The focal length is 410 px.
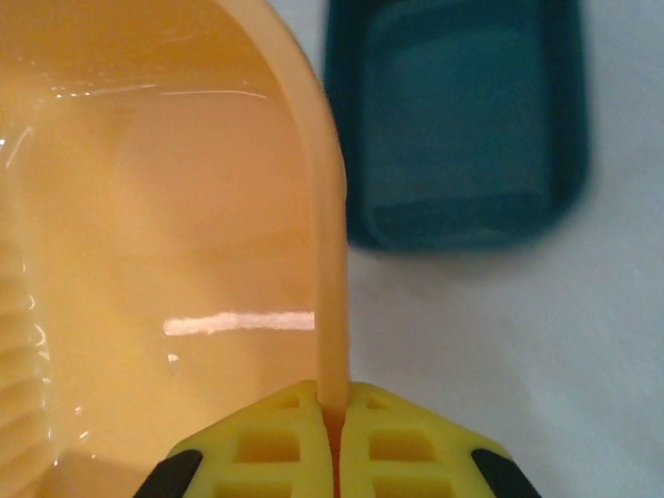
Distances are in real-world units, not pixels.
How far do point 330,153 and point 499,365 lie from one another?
25.4 centimetres

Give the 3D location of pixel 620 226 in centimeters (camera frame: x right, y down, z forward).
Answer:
(18.8, -1.5, 26.7)

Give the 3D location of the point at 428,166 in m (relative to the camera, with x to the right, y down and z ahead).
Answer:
(0.074, -0.063, 0.316)

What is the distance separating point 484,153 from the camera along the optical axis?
0.303m

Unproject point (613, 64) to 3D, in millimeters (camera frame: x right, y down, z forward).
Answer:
(197, -129, 287)

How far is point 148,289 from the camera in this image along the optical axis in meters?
0.159

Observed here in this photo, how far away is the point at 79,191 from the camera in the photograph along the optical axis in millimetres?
159

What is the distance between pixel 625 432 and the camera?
0.246 meters

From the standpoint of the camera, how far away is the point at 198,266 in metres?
0.153

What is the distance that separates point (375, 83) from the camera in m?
0.347

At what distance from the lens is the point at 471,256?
0.296 meters

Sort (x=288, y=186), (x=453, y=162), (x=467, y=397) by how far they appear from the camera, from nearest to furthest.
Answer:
(x=288, y=186) < (x=467, y=397) < (x=453, y=162)

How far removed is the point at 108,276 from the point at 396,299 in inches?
8.03

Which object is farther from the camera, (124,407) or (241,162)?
(124,407)

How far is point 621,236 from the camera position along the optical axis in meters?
0.266

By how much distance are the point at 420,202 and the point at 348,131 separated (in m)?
0.089

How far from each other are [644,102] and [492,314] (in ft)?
0.574

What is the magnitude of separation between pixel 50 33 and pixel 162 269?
0.278 feet

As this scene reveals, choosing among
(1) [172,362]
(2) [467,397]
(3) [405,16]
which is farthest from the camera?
(3) [405,16]

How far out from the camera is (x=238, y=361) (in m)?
0.156

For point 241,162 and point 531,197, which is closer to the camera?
point 241,162

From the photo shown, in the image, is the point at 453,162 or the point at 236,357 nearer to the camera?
the point at 236,357

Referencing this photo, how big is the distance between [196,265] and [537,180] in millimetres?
242
